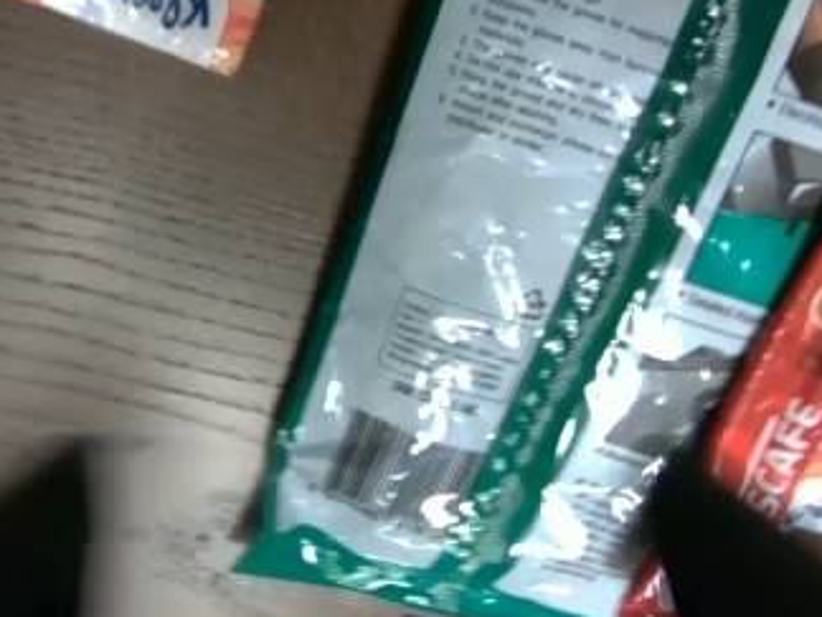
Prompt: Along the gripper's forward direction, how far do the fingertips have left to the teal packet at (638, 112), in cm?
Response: It's 10.3 cm.

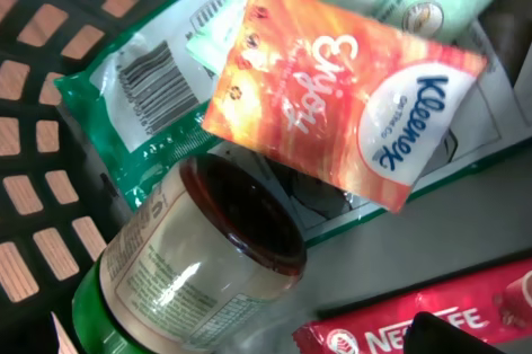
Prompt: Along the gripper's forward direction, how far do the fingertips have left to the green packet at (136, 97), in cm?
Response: It's 11.5 cm.

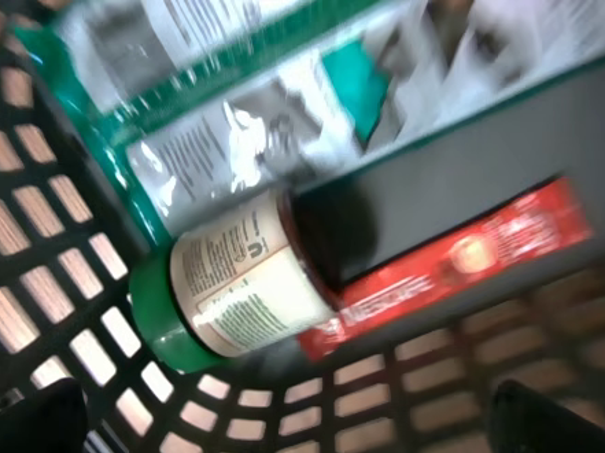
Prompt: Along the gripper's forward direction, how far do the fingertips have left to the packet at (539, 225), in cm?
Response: It's 12.6 cm.

